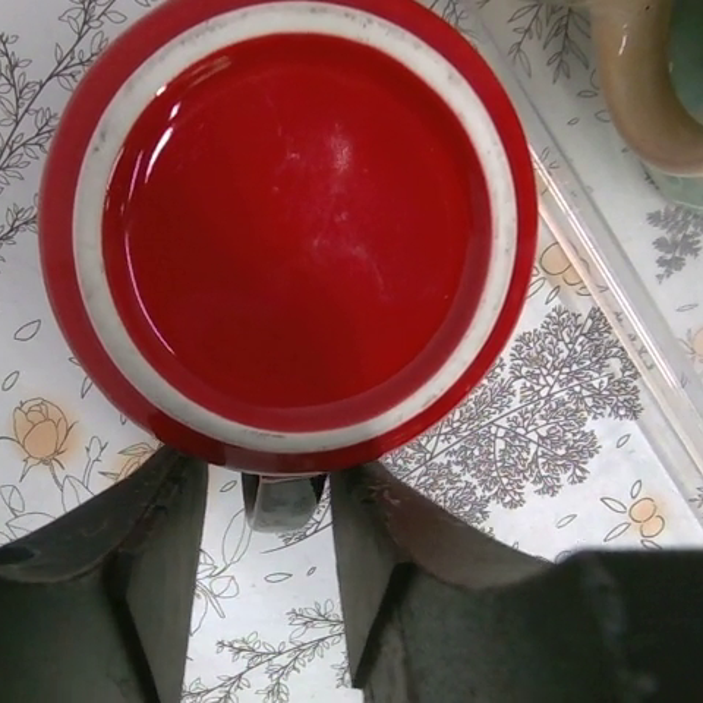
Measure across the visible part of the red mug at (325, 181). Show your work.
True size ≈ 8.0 cm
Endpoints: (109, 399), (466, 41)
Size in the image = √((466 - 109)² + (399 - 41)²) = 506 px
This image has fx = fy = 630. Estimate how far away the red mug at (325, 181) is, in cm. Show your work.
Distance from the camera = focal length · true size / size in the image = 630 · 8.0 / 506 = 10.0 cm
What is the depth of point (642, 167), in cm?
18.5
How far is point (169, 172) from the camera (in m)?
0.098
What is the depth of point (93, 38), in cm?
16.4
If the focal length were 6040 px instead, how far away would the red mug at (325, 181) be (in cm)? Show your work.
Distance from the camera = focal length · true size / size in the image = 6040 · 8.0 / 506 = 95.5 cm
